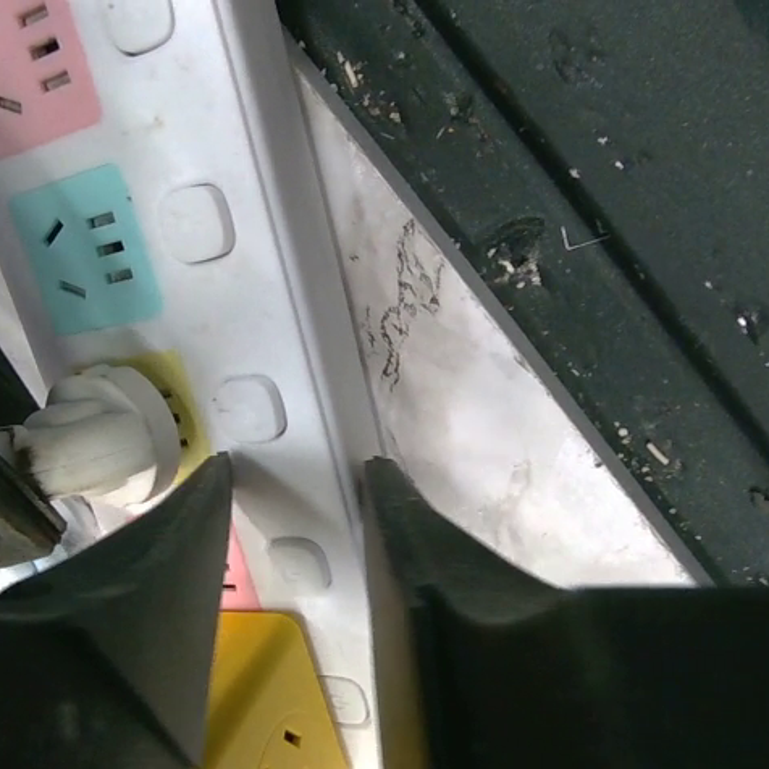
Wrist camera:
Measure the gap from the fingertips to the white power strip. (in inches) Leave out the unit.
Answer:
3.2
